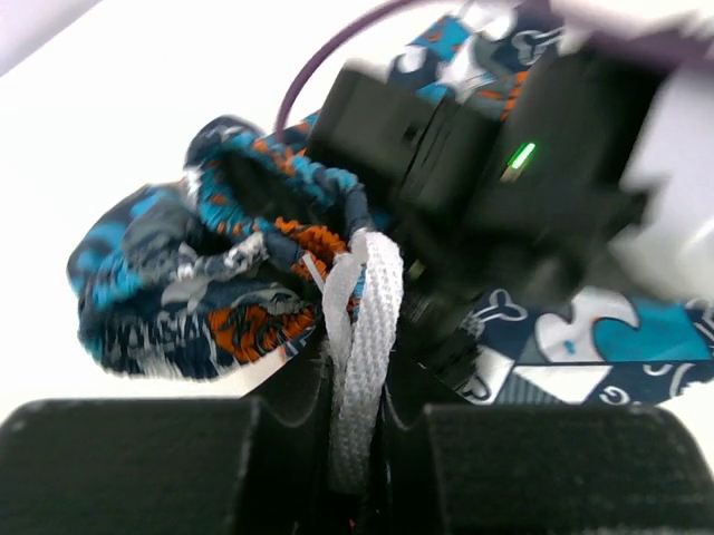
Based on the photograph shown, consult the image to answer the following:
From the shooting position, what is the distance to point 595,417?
3.1 centimetres

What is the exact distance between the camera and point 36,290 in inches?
14.89

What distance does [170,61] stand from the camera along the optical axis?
39.5cm

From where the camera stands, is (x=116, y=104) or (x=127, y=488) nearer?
(x=127, y=488)

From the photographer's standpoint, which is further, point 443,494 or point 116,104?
point 116,104

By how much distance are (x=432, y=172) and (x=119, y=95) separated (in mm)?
363

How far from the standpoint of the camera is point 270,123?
1.230 ft

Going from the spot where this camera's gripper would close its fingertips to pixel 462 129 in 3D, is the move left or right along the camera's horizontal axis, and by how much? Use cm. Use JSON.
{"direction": "right", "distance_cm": 4.4}

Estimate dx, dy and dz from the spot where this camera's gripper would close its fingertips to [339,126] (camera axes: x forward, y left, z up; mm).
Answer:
(34, 7, 84)

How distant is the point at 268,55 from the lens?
38.5 cm

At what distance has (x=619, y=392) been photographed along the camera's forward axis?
28.3 cm

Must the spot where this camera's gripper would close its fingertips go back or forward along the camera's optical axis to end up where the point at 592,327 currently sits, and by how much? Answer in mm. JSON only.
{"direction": "forward", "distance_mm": 146}

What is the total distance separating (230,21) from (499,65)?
24.9 cm

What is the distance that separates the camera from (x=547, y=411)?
32 millimetres

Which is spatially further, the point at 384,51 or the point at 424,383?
the point at 384,51

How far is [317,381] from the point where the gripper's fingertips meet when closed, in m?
0.064

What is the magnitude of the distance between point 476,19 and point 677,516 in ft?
1.357

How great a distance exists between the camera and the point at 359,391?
8.1cm

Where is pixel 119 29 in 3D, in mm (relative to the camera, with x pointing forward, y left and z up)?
(407, 233, 244)

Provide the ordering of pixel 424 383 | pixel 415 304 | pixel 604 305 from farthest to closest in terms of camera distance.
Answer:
1. pixel 604 305
2. pixel 415 304
3. pixel 424 383

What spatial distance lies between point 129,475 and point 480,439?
0.95 inches

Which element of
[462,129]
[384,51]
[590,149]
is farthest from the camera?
[384,51]

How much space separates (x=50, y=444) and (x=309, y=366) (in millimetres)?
66

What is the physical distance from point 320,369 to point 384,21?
1.262 feet

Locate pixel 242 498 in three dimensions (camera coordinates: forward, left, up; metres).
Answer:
(0.028, 0.008, -0.014)

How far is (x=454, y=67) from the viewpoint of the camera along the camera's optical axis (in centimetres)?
34.8

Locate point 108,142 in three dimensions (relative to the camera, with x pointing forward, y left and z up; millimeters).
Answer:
(391, 233, 128)
